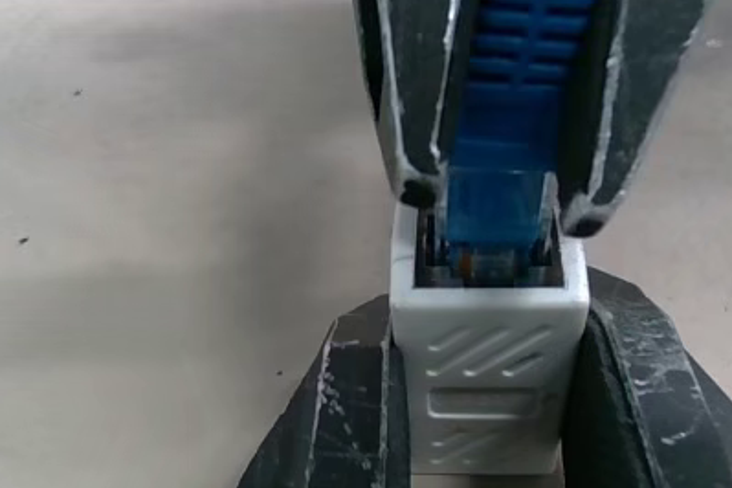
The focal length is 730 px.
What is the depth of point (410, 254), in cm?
8.2
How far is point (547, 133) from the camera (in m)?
0.07
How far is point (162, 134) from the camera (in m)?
0.14
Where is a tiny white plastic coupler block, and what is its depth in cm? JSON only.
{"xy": [487, 351], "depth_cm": 8.1}
